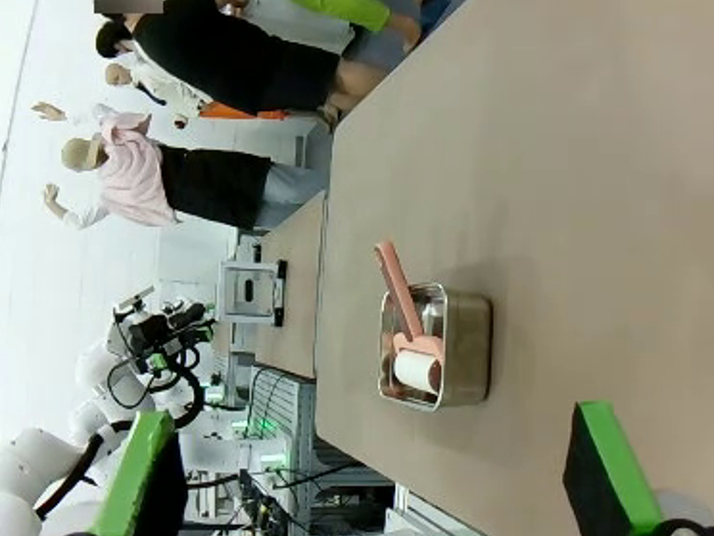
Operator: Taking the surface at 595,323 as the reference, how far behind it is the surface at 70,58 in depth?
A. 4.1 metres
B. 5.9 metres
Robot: A
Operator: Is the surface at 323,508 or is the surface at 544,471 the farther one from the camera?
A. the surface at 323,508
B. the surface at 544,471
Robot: A
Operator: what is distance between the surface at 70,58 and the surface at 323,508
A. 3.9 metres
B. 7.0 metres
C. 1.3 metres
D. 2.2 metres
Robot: A
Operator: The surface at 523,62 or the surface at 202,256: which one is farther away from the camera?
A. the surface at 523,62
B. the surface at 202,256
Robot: B
